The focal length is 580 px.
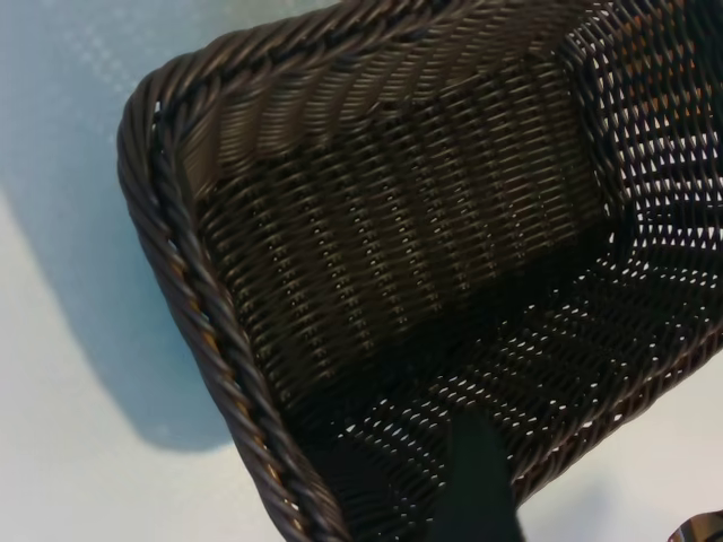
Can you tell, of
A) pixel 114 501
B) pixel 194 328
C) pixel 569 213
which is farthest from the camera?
pixel 569 213

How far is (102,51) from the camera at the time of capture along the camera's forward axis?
0.253m

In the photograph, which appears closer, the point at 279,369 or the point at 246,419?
the point at 246,419

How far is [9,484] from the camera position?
25.0 cm

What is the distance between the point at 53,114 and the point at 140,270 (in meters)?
0.075

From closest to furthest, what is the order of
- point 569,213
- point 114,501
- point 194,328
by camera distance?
point 194,328
point 114,501
point 569,213

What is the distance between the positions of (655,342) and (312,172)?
0.649 feet

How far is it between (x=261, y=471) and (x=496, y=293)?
0.675 feet

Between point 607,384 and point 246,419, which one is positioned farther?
point 607,384

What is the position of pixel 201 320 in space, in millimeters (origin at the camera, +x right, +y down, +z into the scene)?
(-54, 21, 191)

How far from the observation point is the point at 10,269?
243 millimetres

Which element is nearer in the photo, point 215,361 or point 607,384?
point 215,361

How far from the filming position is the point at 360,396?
0.315 metres

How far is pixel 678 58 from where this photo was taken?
0.340 metres

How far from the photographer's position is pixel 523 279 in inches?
14.51

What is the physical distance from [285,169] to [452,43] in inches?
3.94

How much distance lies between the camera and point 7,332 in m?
0.244

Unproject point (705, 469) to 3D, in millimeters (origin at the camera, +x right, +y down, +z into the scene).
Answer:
(318, 202, 557)

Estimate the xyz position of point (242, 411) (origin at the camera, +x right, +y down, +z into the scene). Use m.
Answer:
(-0.042, 0.051, 0.193)

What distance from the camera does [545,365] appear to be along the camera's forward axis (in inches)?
12.28

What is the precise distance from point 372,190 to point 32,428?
0.634ft

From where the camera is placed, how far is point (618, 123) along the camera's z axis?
1.220ft

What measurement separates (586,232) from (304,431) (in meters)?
0.226
